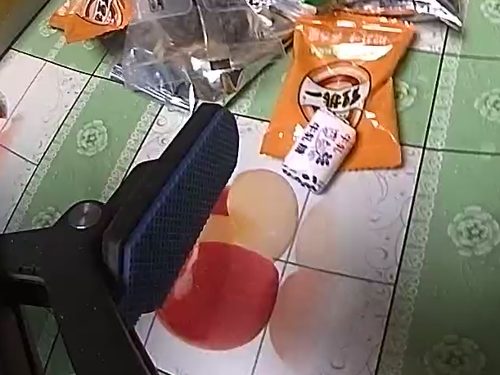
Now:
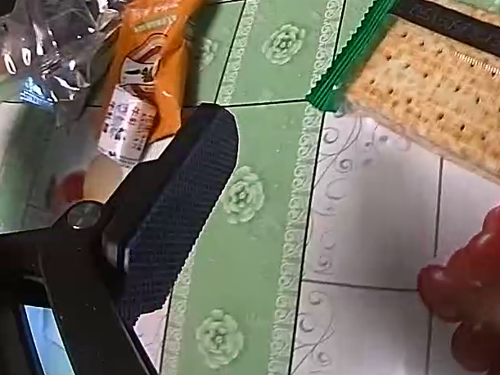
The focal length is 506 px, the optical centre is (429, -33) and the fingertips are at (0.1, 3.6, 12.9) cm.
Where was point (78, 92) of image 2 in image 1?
[224, 95]
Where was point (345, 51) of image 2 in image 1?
out of view
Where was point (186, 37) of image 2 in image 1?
[391, 75]
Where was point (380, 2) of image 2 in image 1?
out of view
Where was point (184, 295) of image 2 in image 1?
[406, 324]
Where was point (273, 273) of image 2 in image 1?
out of view
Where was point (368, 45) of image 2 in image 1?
out of view
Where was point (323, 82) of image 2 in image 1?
out of view
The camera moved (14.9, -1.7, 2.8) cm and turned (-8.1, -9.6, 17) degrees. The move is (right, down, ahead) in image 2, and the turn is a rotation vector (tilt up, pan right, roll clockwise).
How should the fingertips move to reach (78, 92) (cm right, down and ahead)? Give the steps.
Same point in image 1: (224, 95)
Lens distortion: too large to triangulate
Depth: about 22.1 cm
Right of the camera: about -19.2 cm
Down from the camera: about 6.8 cm
From the fingertips = (right, down, depth) - fingertips = (-19.2, 6.8, 22.1) - (0.1, 3.6, 12.9) = (-19.3, 3.2, 9.2) cm
Between the fingers? no
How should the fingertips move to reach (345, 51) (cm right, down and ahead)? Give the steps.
Same point in image 1: out of view, so can't triangulate
Depth: about 16.8 cm
Right of the camera: about -2.9 cm
Down from the camera: about 2.9 cm
From the fingertips = (right, down, depth) - fingertips = (-2.9, 2.9, 16.8) - (0.1, 3.6, 12.9) = (-3.0, -0.7, 3.9) cm
Between the fingers? no
